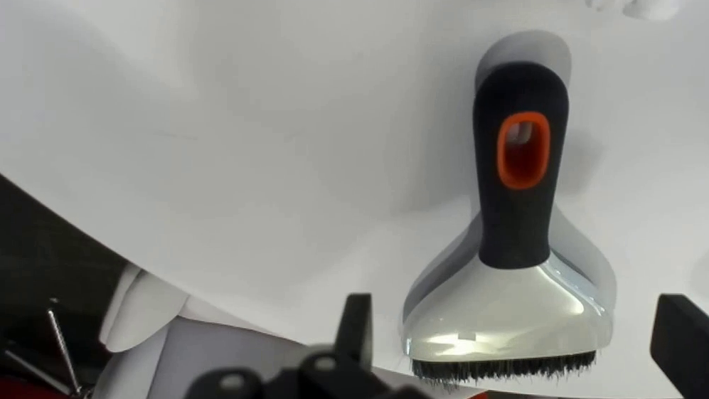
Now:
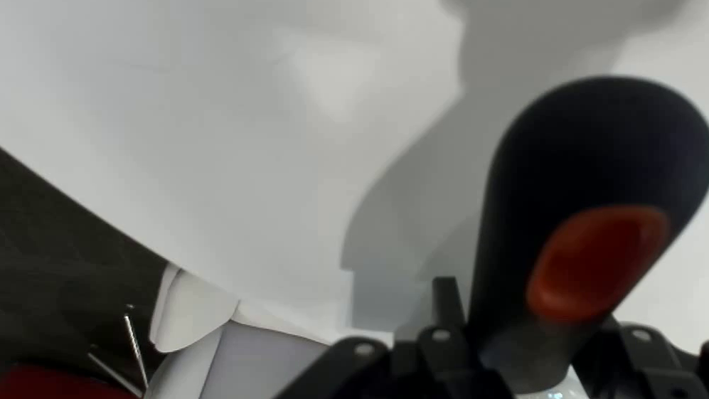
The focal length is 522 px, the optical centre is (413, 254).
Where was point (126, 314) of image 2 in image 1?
[49, 308]
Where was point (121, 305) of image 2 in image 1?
[44, 299]
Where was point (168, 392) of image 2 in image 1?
[117, 391]
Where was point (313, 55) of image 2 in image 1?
[320, 134]
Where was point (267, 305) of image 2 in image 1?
[251, 317]
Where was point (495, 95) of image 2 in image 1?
[460, 164]
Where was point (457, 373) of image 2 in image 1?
on the gripper
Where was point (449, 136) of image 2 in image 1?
[422, 191]
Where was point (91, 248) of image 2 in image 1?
[10, 241]
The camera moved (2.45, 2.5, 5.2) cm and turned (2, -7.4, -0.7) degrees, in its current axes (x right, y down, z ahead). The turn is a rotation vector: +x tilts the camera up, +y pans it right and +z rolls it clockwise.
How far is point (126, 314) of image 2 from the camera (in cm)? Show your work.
Same point in image 1: (49, 308)
Lens distortion: small
Without the rotation = (49, 308) rotated by (-2, 7.4, 0.7) degrees = (140, 318)
Parallax in x = 140 - 126 = 14 px
Pixels from centre = 140 - 413 = -273 px
Depth = (focal length × move right - pixels from centre × move ahead) / parallax = (522 × 2.45 - (-273) × 5.2) / 14 = (1278.9 - (-1419.6)) / 14 = 2698.5 / 14 = 192.8 cm
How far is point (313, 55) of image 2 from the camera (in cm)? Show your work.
Same point in image 1: (320, 134)
Lens distortion: small
Without the rotation = (320, 134) rotated by (-2, 7.4, 0.7) degrees = (390, 154)
Parallax in y = 154 - 55 = 99 px
Pixels from centre = 154 - 254 = -100 px
Depth = (focal length × move down - pixels from centre × move ahead) / parallax = (522 × 2.5 - (-100) × 5.2) / 99 = (1305 - (-520)) / 99 = 1825 / 99 = 18.4 cm
